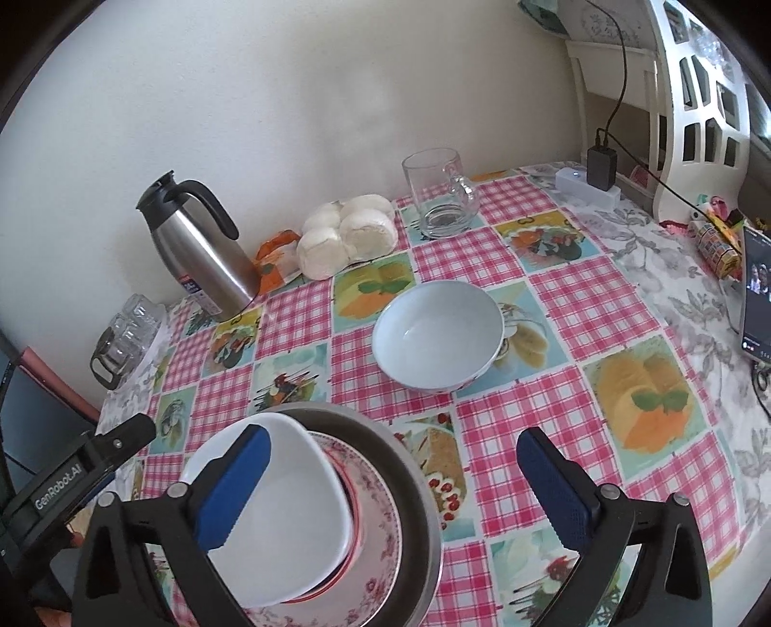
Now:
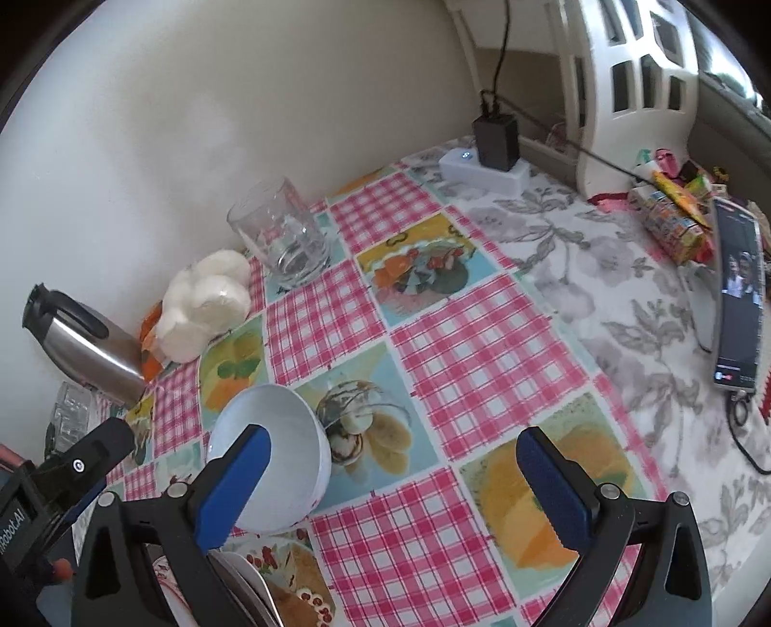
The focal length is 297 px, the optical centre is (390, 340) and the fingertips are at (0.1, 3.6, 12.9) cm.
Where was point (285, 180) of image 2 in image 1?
[455, 151]
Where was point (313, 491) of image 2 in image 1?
[480, 365]
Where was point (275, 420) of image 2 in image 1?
[450, 311]
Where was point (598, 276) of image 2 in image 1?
[665, 270]
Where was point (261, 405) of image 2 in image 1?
[436, 298]
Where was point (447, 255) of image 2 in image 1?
[565, 237]
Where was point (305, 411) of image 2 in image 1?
[487, 303]
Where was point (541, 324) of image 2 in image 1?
[629, 289]
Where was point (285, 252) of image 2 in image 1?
[431, 211]
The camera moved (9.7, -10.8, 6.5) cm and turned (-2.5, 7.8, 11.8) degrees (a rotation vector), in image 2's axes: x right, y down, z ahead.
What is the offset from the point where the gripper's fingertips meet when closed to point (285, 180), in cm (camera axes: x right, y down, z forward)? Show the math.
Same point in image 1: (455, 151)
Lens distortion: too large to triangulate
Estimated depth ~ 25.5 cm
Right of the camera ~ -10.7 cm
Down from the camera ~ -16.2 cm
From the fingertips = (right, down, depth) - fingertips = (-10.7, -16.2, 25.5) - (0.1, 3.6, 12.9) = (-10.8, -19.8, 12.6) cm
Would the fingertips close on that exact spot? no
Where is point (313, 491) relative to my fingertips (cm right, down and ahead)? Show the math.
Same point in image 1: (480, 365)
Lens distortion: too large to triangulate
Estimated depth ~ 16.3 cm
Right of the camera ~ -4.8 cm
Down from the camera ~ 9.4 cm
From the fingertips = (right, down, depth) - fingertips = (-4.8, 9.4, 16.3) - (0.1, 3.6, 12.9) = (-4.9, 5.8, 3.4) cm
Would the fingertips close on that exact spot? no
